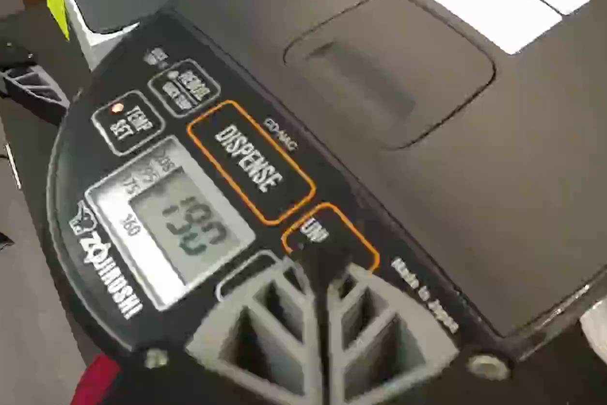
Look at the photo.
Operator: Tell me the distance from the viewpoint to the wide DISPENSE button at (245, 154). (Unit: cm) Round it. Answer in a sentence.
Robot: From the lens, the wide DISPENSE button at (245, 154) is about 14 centimeters away.
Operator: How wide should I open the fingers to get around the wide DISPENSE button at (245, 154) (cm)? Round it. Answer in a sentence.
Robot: A grasp on the wide DISPENSE button at (245, 154) requires a jaw opening of about 2 centimeters.
